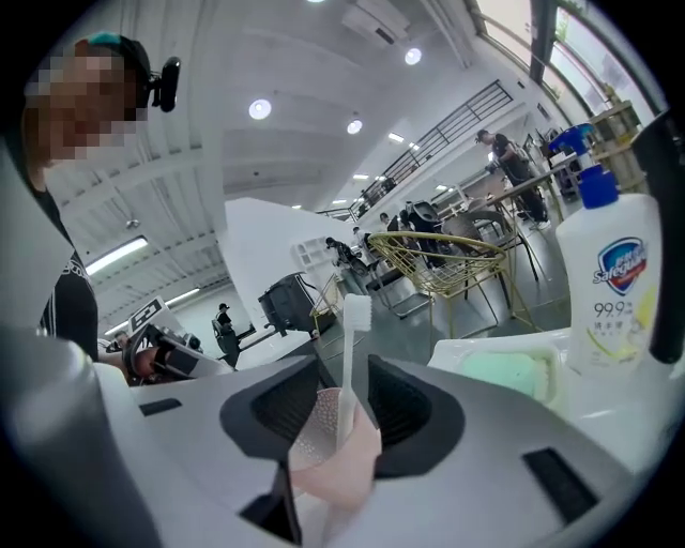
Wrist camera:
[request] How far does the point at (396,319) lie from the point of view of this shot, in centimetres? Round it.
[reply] approx. 161 cm
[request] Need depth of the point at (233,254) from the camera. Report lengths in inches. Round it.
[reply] approx. 96 in
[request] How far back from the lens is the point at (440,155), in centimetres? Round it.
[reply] approx. 378 cm
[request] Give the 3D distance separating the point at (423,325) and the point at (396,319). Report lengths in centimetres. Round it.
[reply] approx. 42 cm
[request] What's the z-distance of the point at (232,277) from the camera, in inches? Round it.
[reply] approx. 94 in
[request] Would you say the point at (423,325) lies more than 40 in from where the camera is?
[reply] yes
